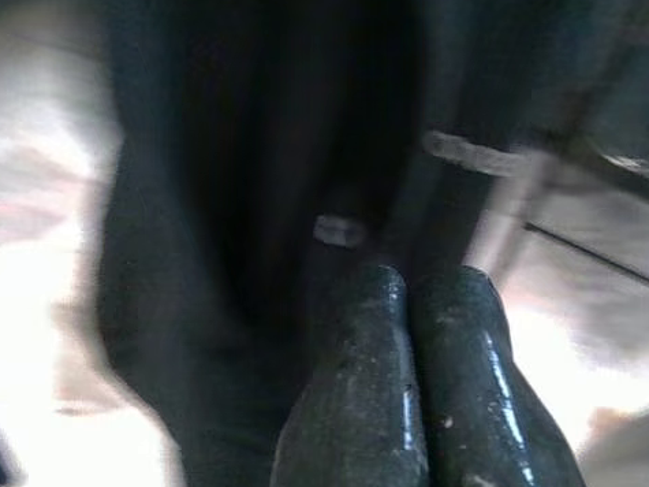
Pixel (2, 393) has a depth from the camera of 83.3 centimeters.
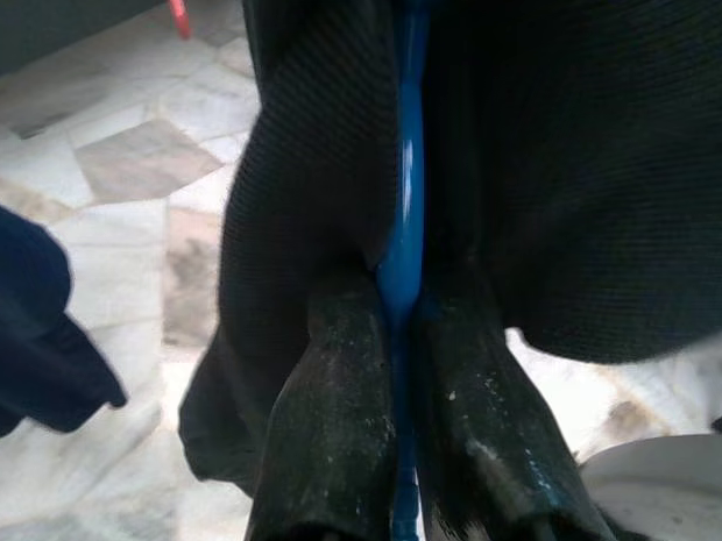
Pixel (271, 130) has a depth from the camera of 7.3 centimeters.
